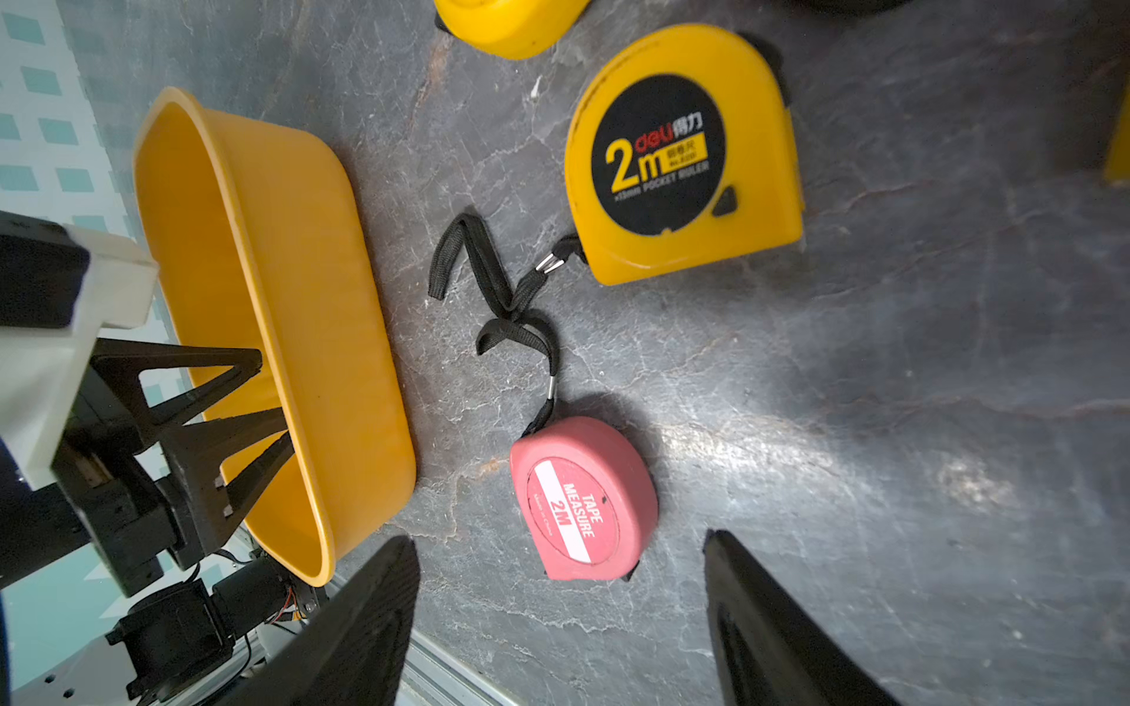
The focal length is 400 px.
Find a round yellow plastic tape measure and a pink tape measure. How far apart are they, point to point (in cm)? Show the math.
Round yellow plastic tape measure: at (680, 150), depth ~ 9.7 cm
Pink tape measure: at (582, 481), depth ~ 14.9 cm
Difference across the image ~ 9.5 cm
Depth difference = 14.9 - 9.7 = 5.2 cm
Straight-line distance = sqrt(difference across the image**2 + depth difference**2) = sqrt(9.5**2 + 5.2**2) = 10.8 cm
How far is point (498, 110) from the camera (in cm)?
15.7
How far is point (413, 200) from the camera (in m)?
0.20
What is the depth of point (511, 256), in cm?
17.0
